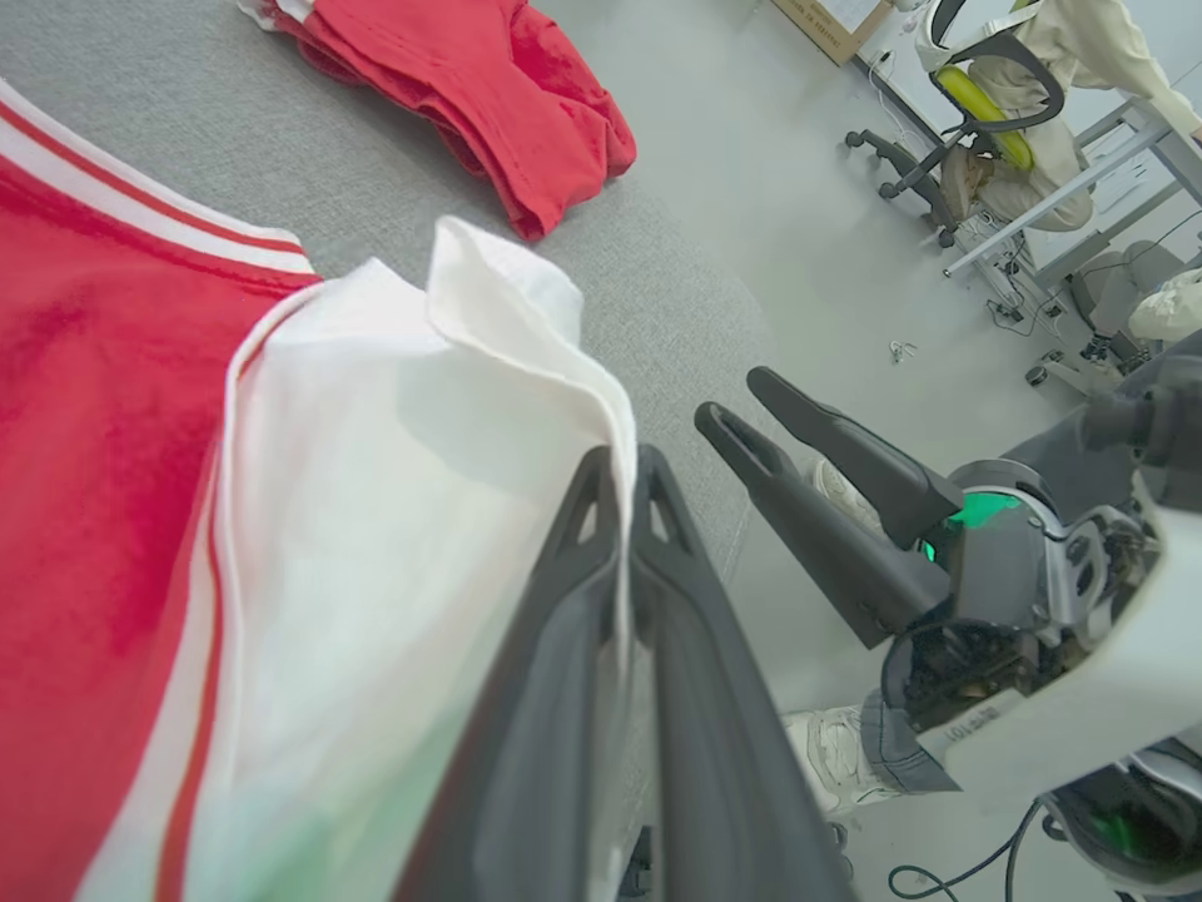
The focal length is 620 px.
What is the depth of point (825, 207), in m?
1.863
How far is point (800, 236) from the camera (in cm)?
164.4
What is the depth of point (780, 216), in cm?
163.2
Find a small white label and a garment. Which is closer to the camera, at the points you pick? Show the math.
Small white label: at (986, 712), depth ≈ 14.0 cm
Garment: at (1081, 35), depth ≈ 173.9 cm
Depths: 14.0 < 173.9
Answer: small white label
